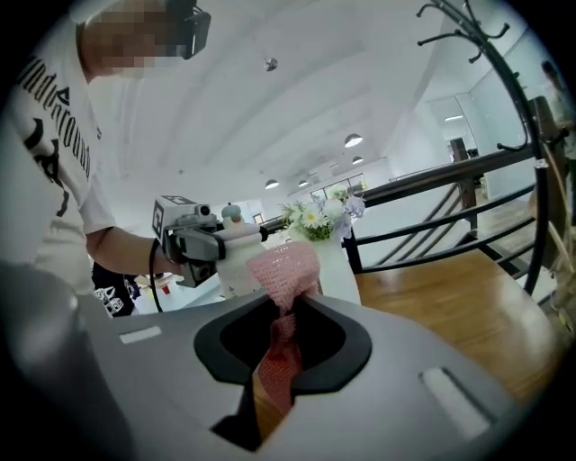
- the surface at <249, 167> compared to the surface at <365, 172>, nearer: The surface at <249, 167>.
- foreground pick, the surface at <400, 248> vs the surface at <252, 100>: The surface at <400, 248>.
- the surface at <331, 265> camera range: 0.3 m.
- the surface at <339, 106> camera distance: 3.1 m.
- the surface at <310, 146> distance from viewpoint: 5.0 m.
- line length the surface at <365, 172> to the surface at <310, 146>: 3.4 m.
